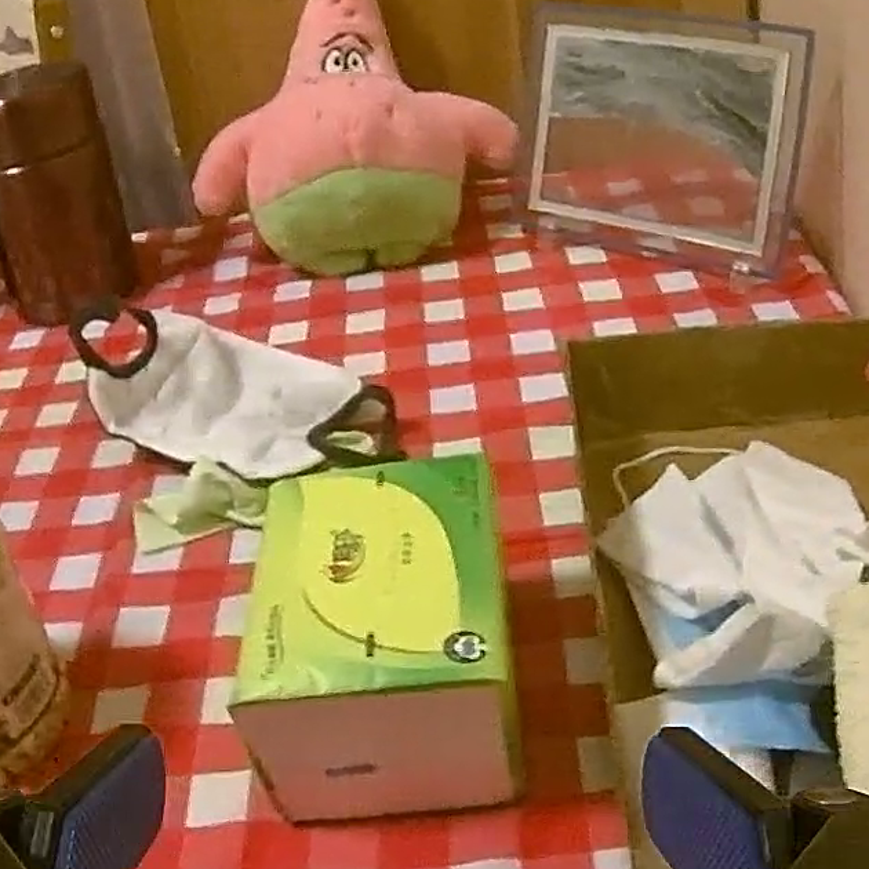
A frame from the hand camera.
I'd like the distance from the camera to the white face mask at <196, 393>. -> Roughly 62.1 cm.
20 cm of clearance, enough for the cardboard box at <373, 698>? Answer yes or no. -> yes
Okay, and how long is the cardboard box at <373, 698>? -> 14.4 cm or so.
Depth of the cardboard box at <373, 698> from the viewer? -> The depth is 34.8 cm.
